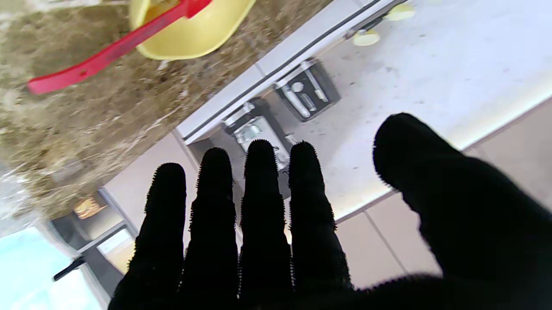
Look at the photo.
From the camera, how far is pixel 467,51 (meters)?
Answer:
Looks like 0.446 meters.
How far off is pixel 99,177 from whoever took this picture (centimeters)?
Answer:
45.0 centimeters from the camera.
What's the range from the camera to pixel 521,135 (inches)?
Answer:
It's roughly 16.6 inches from the lens.
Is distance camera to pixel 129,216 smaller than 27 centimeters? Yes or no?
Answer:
no
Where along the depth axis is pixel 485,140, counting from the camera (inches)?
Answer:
The camera is 17.0 inches from pixel 485,140.
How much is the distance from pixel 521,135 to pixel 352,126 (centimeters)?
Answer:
About 29.9 centimeters, straight-line.
